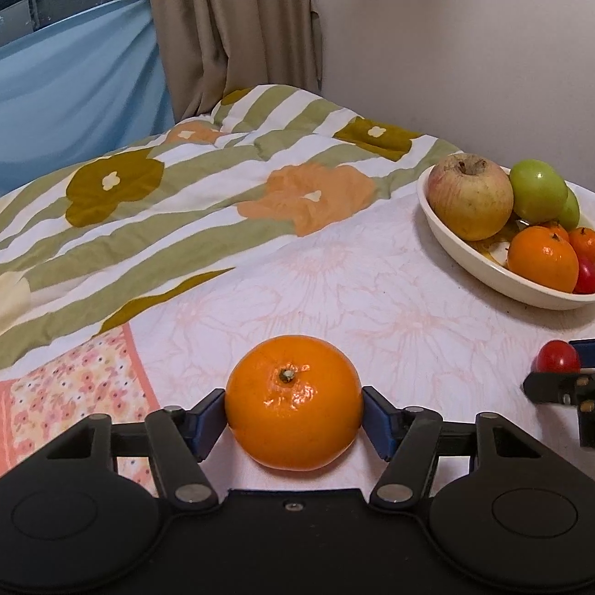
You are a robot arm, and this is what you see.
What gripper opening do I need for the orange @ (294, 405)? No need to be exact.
5cm
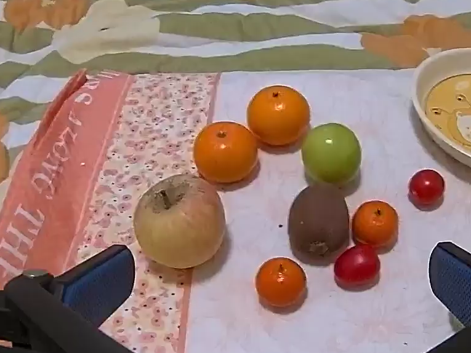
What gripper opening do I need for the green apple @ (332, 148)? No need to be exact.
5cm
